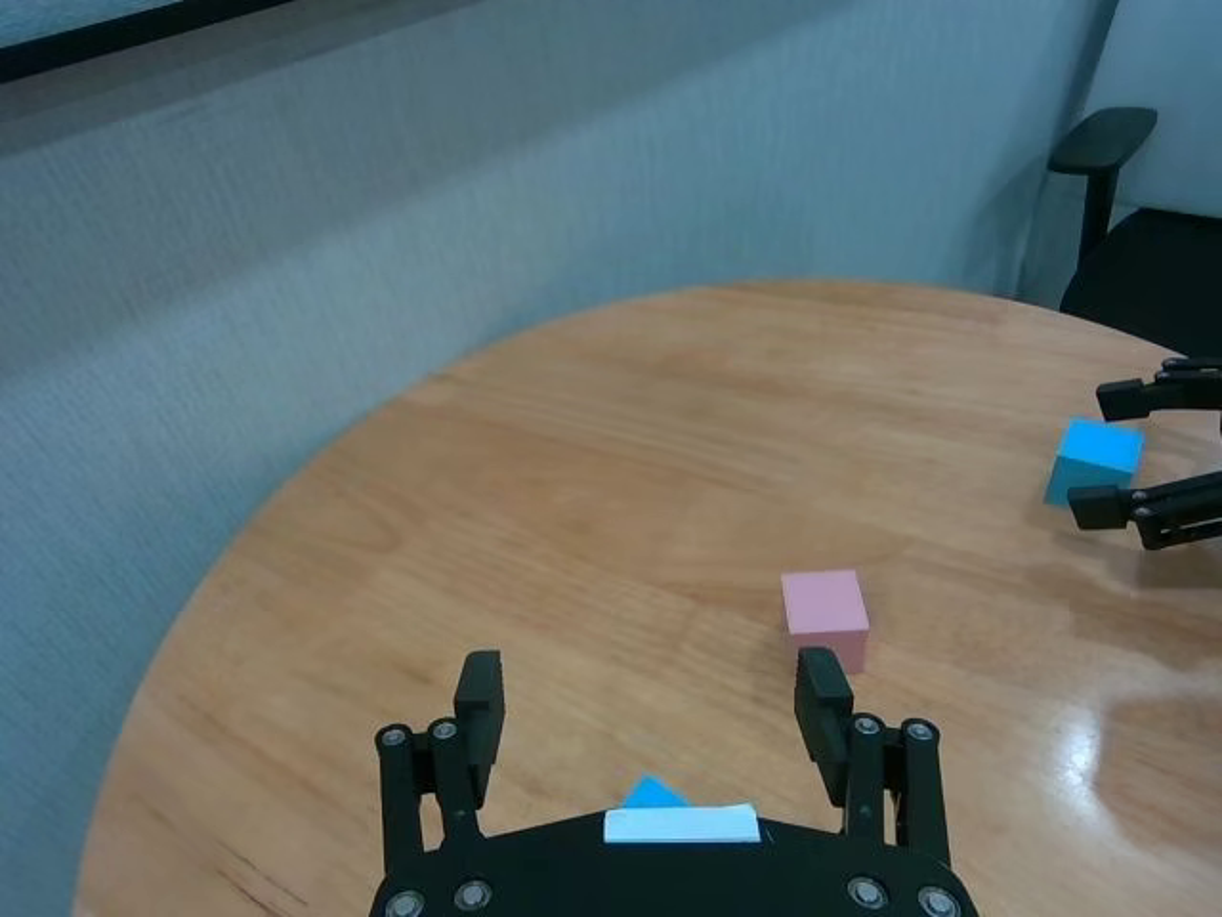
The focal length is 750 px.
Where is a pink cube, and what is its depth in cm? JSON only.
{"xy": [825, 610], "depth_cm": 29.6}
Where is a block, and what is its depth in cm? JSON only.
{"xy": [1096, 453], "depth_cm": 33.4}
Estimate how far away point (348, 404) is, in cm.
50.3
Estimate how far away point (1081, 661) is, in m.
0.294
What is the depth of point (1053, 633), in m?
0.305
